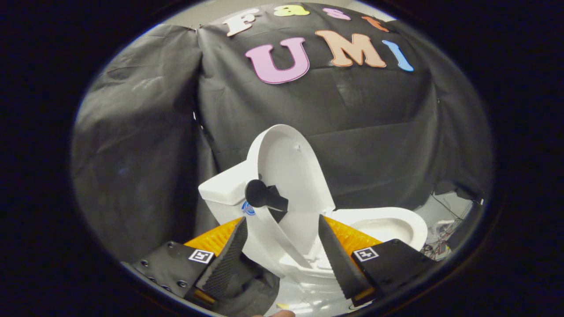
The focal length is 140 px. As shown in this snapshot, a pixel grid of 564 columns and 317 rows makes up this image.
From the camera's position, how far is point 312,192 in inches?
19.11

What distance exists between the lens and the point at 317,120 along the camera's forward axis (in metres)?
0.62

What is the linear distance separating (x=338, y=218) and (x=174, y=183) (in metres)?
0.61

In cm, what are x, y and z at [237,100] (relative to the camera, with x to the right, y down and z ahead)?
(-22.7, -34.8, 59.9)

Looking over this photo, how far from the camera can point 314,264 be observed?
11.33 inches

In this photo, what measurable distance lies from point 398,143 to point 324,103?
0.49 metres

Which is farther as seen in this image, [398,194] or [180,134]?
[398,194]

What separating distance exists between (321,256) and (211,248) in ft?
1.16

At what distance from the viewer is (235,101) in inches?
23.66

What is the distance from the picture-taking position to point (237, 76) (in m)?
0.55

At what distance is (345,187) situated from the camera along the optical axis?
716mm

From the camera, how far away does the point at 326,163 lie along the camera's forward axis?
0.68 metres

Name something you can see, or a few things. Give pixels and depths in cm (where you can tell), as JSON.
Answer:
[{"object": "tank", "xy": [224, 187], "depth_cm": 25.4}, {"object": "small black handle", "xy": [264, 196], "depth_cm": 21.7}, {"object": "white toilet", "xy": [308, 259]}, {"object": "toilet lid", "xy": [286, 163], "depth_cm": 39.3}]

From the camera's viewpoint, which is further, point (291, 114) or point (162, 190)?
point (291, 114)

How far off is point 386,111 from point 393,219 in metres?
0.59

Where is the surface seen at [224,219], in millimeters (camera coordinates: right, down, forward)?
(-146, 153, 305)

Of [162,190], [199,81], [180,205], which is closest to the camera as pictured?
[162,190]

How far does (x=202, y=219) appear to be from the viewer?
459mm
